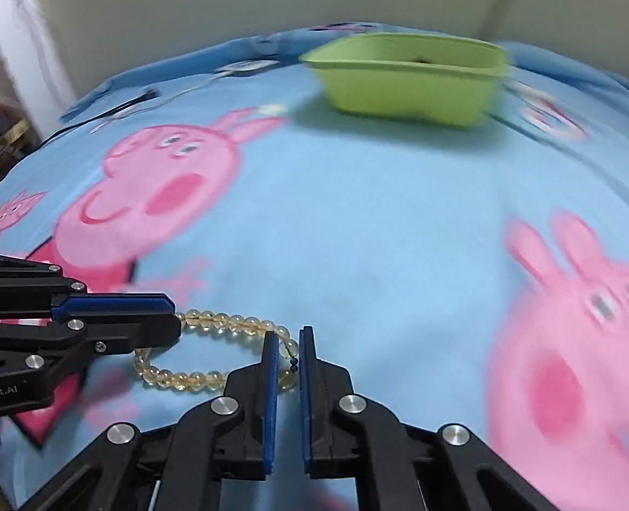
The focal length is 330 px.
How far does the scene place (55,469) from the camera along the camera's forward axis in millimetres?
98

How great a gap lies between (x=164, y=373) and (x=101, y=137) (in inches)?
16.14

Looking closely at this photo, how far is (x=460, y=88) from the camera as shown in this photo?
20.0 cm

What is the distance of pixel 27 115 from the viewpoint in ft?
1.749

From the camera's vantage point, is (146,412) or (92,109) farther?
(92,109)

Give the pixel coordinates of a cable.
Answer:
[242,66]

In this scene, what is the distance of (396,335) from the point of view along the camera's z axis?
0.422 ft

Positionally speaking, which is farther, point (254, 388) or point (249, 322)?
point (249, 322)

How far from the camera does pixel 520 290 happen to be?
129 millimetres

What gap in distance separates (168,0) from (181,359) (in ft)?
1.963

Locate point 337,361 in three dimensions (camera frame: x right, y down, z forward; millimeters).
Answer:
(9, 41, 126)

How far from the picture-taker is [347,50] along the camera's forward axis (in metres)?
0.313

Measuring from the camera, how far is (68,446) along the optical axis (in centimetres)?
10.7

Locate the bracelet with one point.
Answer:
(231, 324)

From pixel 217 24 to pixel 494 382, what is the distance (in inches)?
23.28

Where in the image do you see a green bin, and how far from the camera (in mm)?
[410, 80], 212 mm

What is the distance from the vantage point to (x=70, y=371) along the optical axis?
90 mm

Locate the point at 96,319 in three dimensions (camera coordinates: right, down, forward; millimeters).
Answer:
(-89, 27, 115)

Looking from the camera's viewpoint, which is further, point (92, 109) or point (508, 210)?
point (92, 109)

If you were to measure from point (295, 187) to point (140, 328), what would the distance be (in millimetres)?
126
